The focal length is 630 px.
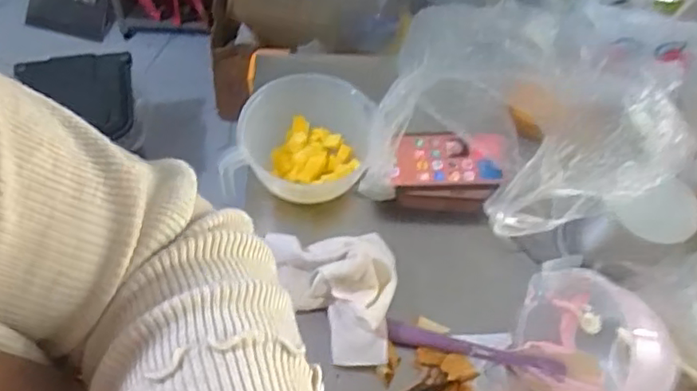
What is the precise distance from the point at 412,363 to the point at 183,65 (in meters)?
1.470

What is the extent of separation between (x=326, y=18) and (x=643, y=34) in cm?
102.0

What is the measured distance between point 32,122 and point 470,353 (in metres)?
0.518

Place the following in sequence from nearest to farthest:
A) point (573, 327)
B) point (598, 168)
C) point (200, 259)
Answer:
1. point (200, 259)
2. point (598, 168)
3. point (573, 327)

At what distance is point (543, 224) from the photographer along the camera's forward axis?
1.948 feet

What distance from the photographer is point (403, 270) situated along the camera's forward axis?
30.70 inches

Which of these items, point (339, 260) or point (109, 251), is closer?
point (109, 251)

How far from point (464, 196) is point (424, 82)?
0.145 meters

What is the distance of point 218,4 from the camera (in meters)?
1.716

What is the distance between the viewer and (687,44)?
0.807 m

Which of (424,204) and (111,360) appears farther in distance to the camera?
(424,204)

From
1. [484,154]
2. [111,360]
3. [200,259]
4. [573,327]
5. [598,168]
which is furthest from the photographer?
[484,154]

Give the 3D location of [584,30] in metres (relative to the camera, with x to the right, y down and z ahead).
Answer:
(0.315, -0.222, 0.884)

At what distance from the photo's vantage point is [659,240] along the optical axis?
663 millimetres

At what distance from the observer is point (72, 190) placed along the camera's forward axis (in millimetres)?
266

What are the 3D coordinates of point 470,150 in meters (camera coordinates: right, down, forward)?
(0.140, -0.052, 0.756)

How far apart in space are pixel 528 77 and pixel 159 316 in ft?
1.784

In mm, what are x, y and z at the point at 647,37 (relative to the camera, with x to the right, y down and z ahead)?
(365, -194, 816)

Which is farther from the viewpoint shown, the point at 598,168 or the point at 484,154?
the point at 484,154

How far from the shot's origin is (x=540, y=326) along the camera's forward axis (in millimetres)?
688

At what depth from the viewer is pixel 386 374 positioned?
0.651 metres

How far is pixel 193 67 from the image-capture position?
6.177 feet

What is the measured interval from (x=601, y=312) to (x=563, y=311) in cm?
3.6
